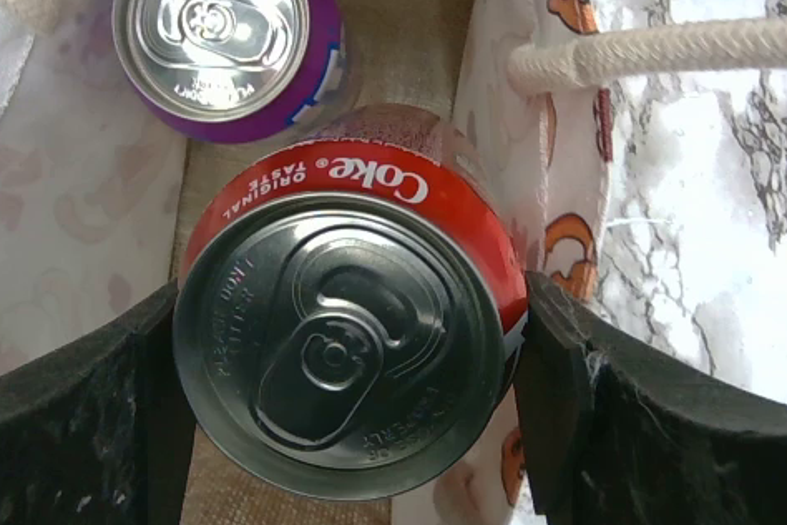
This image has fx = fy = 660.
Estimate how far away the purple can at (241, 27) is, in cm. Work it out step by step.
Actual size ≈ 6.1 cm
Opposite edges: (120, 57), (337, 5)
Size in pixels = √((337 − 120)² + (57 − 5)²) = 223 px
Distance = focal length × actual size ÷ size in pixels = 660 × 6.1 ÷ 223 = 18.1 cm
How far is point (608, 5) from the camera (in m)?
0.28
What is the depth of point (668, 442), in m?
0.07
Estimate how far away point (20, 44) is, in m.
0.16
